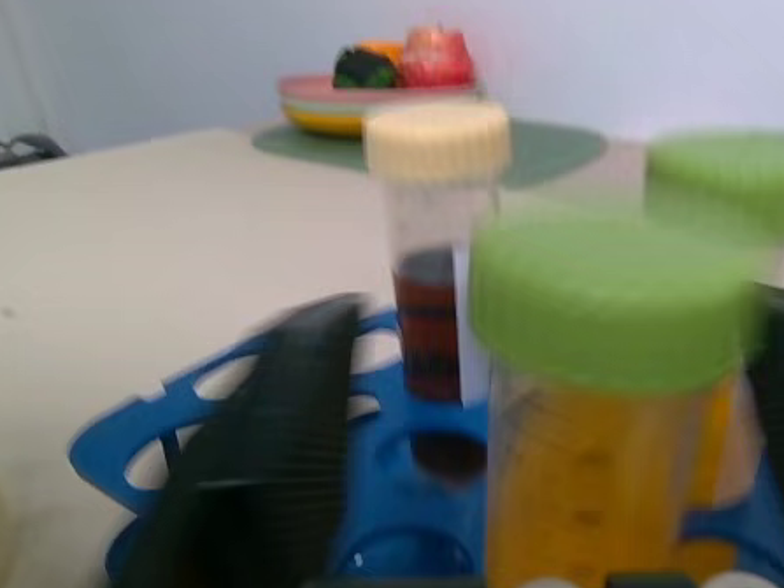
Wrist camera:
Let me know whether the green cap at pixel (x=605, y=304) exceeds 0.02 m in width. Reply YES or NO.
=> YES
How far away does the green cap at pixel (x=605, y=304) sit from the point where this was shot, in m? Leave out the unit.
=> 0.078
